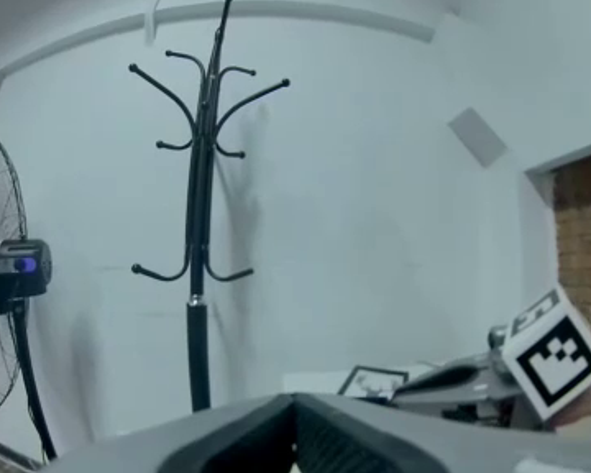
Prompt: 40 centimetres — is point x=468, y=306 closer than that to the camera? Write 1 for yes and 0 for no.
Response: 0

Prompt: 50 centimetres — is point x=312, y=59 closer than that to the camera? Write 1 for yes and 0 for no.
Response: 0

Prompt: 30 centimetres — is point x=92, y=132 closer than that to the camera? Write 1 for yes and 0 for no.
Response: 0

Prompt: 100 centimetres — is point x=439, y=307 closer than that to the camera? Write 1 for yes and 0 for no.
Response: 1

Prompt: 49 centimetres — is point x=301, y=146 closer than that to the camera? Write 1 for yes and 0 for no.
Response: 0

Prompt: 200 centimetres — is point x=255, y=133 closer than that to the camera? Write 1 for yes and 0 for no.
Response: 1

